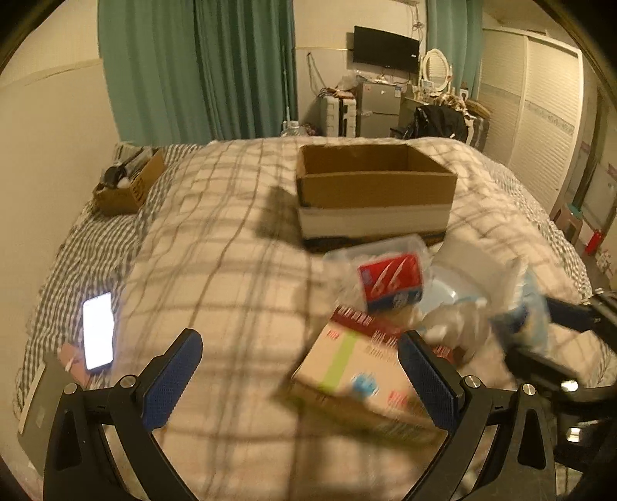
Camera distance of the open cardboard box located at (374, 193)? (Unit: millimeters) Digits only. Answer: 273
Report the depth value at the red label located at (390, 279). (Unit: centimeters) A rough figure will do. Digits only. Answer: 18
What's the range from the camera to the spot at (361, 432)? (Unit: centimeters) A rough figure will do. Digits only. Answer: 12
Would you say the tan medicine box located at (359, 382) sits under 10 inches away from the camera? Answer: yes
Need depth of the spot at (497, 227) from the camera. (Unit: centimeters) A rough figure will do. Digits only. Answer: 26
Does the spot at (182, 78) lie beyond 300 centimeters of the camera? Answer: no
